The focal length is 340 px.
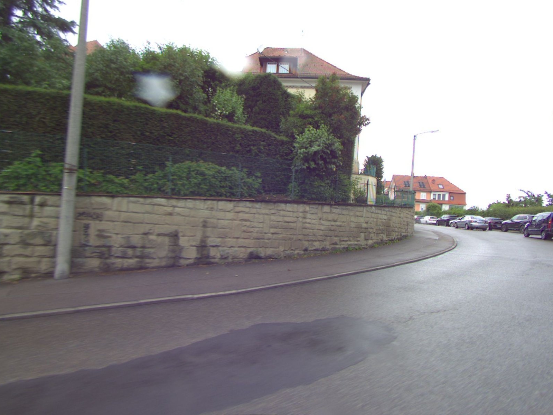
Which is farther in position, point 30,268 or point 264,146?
point 264,146

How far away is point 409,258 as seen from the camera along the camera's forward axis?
39.7 ft

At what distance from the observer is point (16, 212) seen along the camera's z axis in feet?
22.9

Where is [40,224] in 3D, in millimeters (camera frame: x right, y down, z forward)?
(-5182, 367, 7209)

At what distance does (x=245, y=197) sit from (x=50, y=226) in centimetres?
502

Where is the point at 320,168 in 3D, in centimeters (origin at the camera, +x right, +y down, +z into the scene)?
(175, -152, 1380)

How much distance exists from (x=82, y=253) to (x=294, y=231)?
6.44 m

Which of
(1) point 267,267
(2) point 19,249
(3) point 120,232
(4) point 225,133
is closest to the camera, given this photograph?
(2) point 19,249

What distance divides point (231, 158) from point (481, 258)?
958 centimetres

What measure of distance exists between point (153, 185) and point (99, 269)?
97.3 inches

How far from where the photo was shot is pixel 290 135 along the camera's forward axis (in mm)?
12547

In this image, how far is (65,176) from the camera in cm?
714

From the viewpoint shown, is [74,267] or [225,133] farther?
[225,133]

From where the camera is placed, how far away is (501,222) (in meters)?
36.4

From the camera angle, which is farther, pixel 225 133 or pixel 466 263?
pixel 466 263

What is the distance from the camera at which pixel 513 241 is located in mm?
19484

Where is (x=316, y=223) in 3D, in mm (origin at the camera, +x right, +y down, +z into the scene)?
(1423, 545, 12347)

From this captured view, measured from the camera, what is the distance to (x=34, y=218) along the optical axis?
7152 millimetres

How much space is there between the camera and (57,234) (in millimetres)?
7124

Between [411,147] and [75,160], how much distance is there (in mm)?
28791

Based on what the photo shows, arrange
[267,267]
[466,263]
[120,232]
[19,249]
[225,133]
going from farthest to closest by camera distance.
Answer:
[466,263]
[225,133]
[267,267]
[120,232]
[19,249]

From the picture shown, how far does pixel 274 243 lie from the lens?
10963mm

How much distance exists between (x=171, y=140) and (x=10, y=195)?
158 inches
